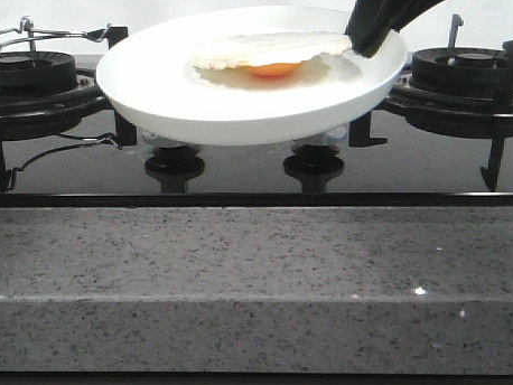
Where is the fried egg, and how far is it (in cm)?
(267, 55), 30.3 cm
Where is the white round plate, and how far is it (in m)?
(147, 67), 0.378 m
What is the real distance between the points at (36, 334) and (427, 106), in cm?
36.0
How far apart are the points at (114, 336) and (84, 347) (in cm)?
1.5
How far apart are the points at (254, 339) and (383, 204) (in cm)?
11.8
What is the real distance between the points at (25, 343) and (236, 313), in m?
0.094
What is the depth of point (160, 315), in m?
0.234
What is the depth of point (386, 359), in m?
0.242
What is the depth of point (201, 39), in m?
0.409
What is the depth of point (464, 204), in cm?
30.9
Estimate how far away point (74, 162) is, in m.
0.850
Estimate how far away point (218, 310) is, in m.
0.233
